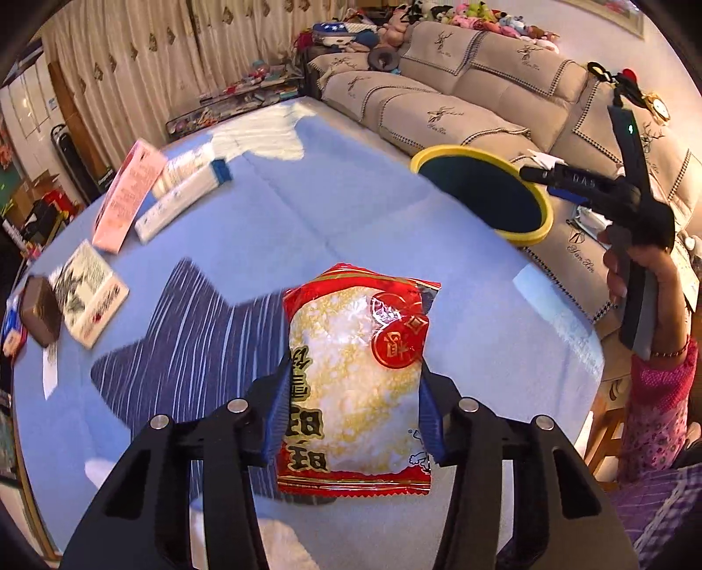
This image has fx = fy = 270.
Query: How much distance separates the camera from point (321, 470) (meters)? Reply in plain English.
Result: The image puts point (321, 470) at a depth of 0.085m.
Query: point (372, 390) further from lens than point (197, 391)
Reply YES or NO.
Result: NO.
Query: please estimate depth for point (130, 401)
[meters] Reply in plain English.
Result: The image puts point (130, 401) at a depth of 0.139m.
